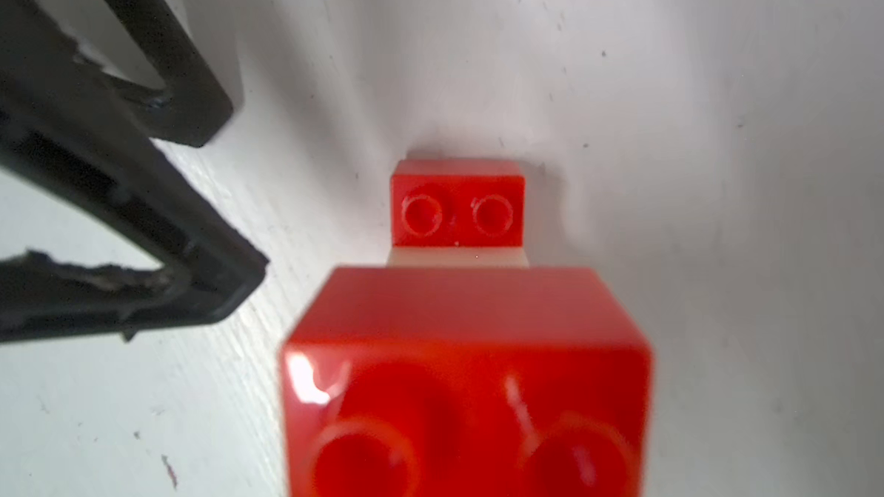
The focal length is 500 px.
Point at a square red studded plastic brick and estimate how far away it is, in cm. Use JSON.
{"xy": [455, 200], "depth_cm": 11.6}
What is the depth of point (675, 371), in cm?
14.5
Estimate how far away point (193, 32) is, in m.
0.127
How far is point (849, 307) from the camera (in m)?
0.145
